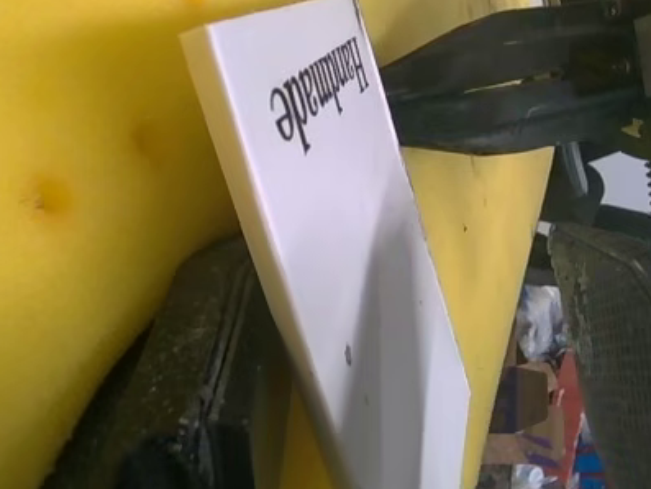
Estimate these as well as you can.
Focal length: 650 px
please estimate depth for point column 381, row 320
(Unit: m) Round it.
Depth: 0.09 m.
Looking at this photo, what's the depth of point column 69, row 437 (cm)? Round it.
About 7 cm from the camera.
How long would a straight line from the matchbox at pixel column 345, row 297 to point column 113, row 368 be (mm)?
Roughly 26 mm.
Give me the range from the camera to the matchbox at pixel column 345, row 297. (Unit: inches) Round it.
It's about 3 in away.
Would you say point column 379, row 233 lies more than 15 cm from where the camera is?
No.
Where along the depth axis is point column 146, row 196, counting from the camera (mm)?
It's about 76 mm away.
